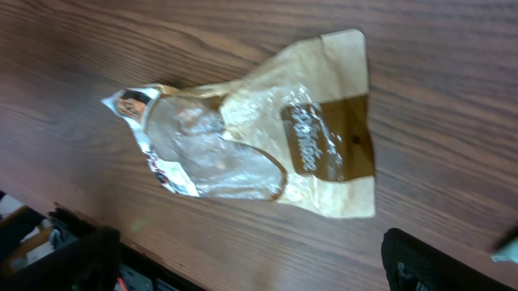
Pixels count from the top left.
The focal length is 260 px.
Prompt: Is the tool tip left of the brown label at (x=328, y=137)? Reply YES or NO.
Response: YES

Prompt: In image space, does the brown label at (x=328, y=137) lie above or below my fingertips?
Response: above

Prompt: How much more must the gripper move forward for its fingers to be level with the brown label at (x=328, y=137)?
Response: 11.0 centimetres

